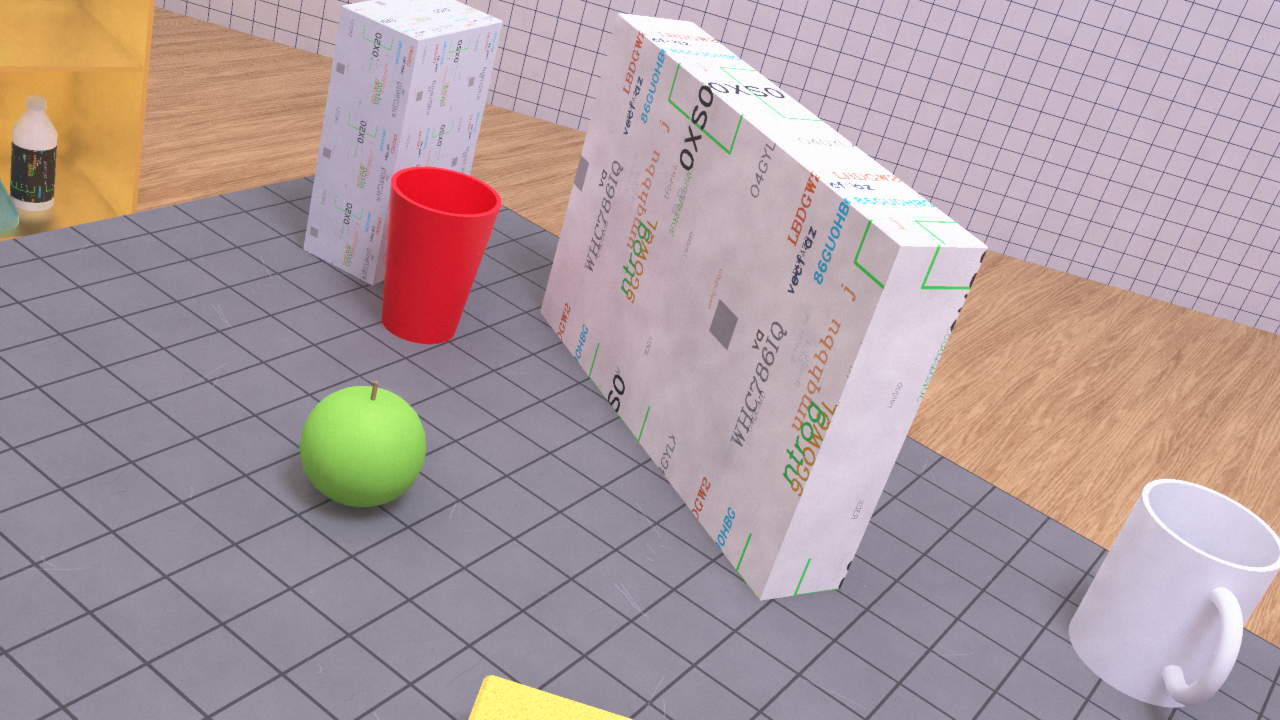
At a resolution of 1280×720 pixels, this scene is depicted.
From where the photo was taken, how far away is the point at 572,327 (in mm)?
866

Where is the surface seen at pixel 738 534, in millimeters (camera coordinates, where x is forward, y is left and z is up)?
(711, -53, -93)

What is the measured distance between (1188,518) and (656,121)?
37.2 centimetres

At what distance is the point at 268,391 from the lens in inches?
29.27

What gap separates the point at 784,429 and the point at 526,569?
14.8 cm

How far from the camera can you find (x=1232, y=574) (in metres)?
0.667

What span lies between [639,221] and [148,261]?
0.308 meters

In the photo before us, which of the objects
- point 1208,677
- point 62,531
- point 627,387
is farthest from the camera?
point 627,387

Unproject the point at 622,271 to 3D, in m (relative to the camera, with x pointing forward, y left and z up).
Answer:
(0.809, 0.011, 0.054)

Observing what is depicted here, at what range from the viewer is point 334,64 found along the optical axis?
0.831 meters

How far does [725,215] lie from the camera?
2.342 ft

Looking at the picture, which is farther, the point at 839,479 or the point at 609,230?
the point at 609,230

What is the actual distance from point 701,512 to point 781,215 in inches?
6.94

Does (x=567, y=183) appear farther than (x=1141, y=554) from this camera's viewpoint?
Yes

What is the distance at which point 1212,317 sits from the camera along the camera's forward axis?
10.591 feet

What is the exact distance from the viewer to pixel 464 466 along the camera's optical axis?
0.731 m

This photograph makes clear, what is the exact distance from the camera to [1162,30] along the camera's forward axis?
9.649 ft

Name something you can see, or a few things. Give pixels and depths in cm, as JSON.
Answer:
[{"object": "box", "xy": [394, 117], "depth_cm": 82.3}, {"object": "cup", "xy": [434, 250], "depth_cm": 79.1}]
